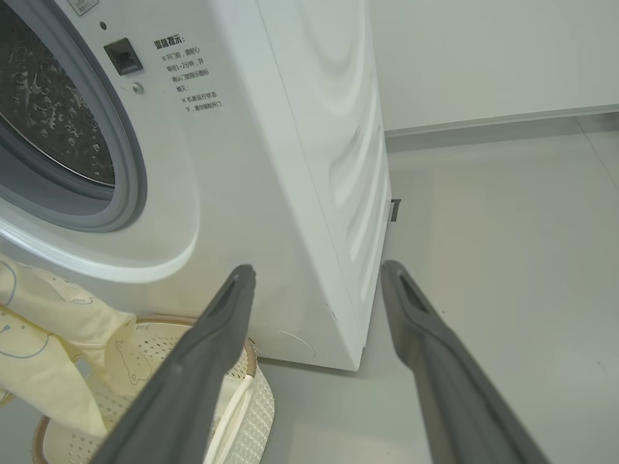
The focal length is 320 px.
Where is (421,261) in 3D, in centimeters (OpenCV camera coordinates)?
(21.2, 5.5, 59.5)

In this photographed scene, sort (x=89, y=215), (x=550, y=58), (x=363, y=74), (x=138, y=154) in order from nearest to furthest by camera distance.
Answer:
(x=138, y=154), (x=89, y=215), (x=363, y=74), (x=550, y=58)

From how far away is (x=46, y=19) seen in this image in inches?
8.25

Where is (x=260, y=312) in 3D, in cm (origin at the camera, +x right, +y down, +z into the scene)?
(-6.3, 10.2, 40.4)

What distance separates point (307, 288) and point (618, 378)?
42.0 cm

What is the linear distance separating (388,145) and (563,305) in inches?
21.41

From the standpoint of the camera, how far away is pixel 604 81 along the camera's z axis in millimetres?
611

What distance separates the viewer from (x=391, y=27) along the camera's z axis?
61.7 cm

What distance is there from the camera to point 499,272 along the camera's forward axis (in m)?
0.533

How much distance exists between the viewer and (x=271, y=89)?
0.747ft

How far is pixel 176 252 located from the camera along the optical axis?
366mm

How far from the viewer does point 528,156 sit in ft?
2.328

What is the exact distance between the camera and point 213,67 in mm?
197

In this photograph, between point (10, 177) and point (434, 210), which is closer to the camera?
point (10, 177)

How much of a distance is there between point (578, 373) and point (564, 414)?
61 millimetres

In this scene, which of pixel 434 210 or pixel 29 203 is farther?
pixel 434 210

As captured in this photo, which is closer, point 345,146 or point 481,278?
point 345,146

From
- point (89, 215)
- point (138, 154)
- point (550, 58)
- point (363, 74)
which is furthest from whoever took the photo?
point (550, 58)

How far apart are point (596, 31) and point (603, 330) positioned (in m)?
0.553

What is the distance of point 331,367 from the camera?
1.509ft

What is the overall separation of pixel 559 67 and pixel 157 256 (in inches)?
32.15

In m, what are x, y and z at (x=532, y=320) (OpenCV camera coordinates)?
(0.335, 0.134, 0.462)

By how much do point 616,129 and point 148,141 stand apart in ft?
3.173
